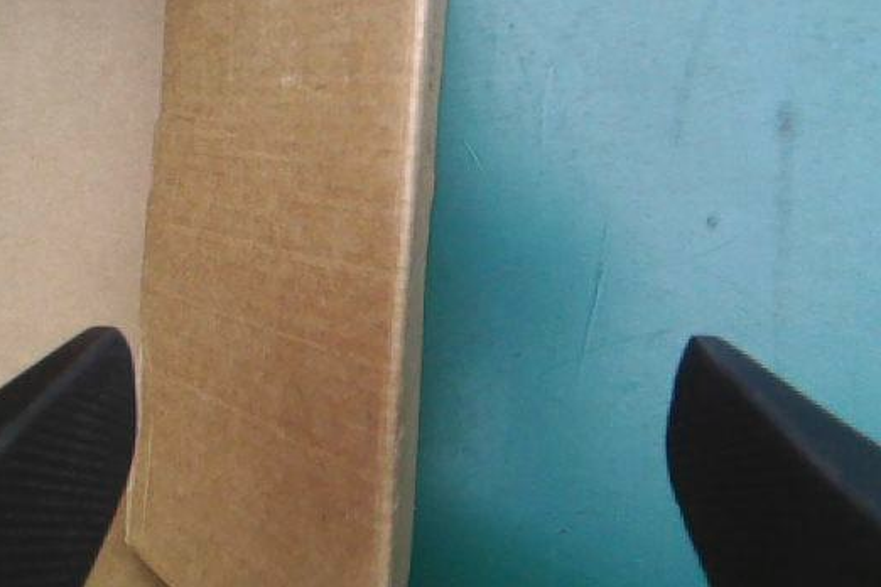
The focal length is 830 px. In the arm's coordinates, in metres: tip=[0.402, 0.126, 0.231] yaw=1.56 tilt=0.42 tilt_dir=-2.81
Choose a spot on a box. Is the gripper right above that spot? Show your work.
Box: at (19, 29)
Where the gripper would land: (463, 286)
Offset right in the image ≈ -0.149 m
Offset up in the image ≈ 0.081 m
Image right, in the arm's axes = (cos(yaw), sin(yaw)) = (cos(1.56), sin(1.56)) = (0.011, 1.000)
Image up, in the arm's axes = (-sin(yaw), cos(yaw)) = (-1.000, 0.011)
Move = offset right × image right + offset up × image up = -0.149 × (0.011, 1.000) + 0.081 × (-1.000, 0.011) = (-0.083, -0.148) m
New position = tip + move = (0.402, 0.126) + (-0.083, -0.148) = (0.319, -0.022) m
Distance to move = √((-0.083)² + (-0.148)²) = 0.170 m
Lined up (within 0.02 m)? 0.170 ≥ 0.02, so no
